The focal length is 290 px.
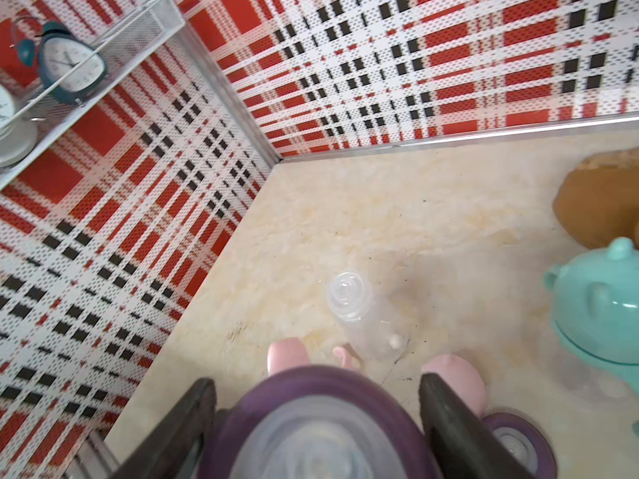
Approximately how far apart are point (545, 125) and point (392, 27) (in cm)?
31.8

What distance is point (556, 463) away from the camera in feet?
0.915

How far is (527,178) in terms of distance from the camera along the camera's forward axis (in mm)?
466

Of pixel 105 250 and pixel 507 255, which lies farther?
pixel 105 250

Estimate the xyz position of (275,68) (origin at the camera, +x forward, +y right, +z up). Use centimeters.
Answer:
(66.0, -10.2, 36.4)

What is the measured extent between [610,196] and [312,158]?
608 millimetres

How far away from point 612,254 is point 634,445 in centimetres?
20.3

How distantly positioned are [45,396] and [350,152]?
766 mm

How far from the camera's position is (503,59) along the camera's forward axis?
1.584 ft

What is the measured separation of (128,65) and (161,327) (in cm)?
51.1

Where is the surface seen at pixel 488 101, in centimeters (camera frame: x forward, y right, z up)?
(54.7, 31.4, 24.0)

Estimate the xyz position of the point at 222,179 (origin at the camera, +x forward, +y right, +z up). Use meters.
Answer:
(0.783, -0.263, 0.153)

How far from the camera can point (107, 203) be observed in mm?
574

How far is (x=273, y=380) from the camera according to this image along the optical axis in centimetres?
8.2

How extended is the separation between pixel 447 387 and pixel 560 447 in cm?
32.8

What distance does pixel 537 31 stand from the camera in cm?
43.8

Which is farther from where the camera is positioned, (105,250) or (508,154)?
(105,250)

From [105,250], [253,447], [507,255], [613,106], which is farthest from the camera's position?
[105,250]

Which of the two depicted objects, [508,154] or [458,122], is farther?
[458,122]

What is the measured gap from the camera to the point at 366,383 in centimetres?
8.1

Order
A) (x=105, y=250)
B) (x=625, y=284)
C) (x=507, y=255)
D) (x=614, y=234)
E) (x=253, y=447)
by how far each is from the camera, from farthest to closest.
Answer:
(x=105, y=250) > (x=507, y=255) > (x=614, y=234) > (x=625, y=284) > (x=253, y=447)

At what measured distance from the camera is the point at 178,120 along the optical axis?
2.214ft

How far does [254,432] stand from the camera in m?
0.073
